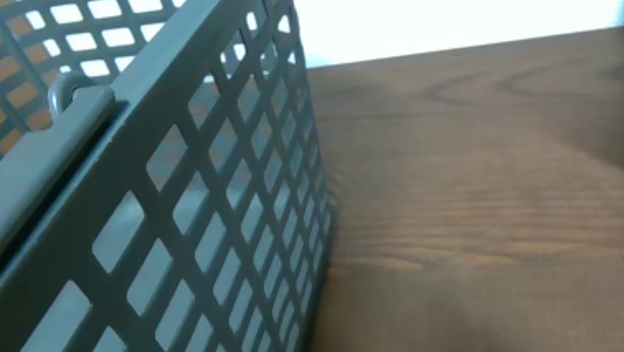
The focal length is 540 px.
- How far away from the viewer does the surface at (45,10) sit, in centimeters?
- 43.5 centimeters from the camera.
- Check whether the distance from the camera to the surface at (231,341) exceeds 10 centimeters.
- yep
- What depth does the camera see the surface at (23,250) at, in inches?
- I'd estimate 4.7 inches.
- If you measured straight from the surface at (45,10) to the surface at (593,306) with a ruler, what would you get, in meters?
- Just about 0.463 meters.
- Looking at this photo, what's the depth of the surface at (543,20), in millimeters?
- Maybe 621 millimeters.
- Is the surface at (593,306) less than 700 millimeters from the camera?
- yep
